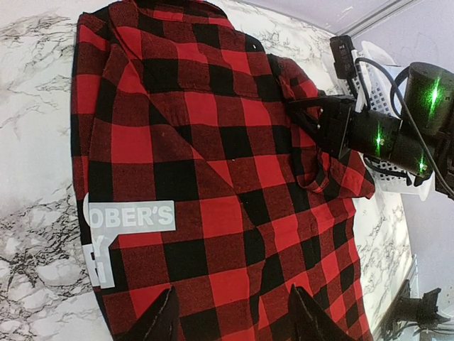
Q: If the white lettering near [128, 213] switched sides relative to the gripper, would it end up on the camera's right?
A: yes
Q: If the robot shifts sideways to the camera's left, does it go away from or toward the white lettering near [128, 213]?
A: toward
